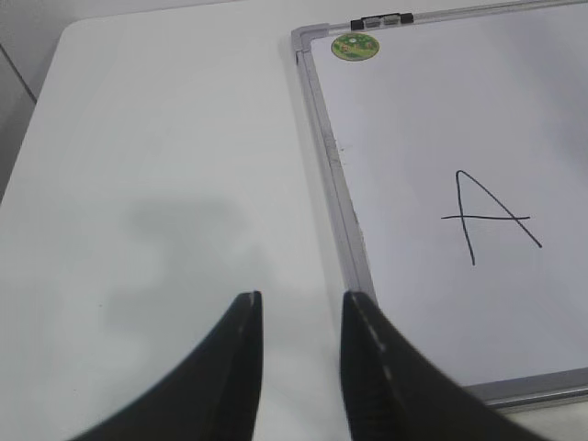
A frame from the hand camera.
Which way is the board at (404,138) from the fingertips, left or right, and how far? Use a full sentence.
The lateral shift required before the jaws line up with the board at (404,138) is 9.1 centimetres right.
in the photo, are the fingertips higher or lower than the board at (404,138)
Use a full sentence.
In the photo, the fingertips appear lower than the board at (404,138).
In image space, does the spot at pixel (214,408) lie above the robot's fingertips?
No.
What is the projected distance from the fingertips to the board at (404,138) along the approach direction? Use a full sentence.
The forward distance from the fingertips along the approach axis to the board at (404,138) is 29.2 centimetres.
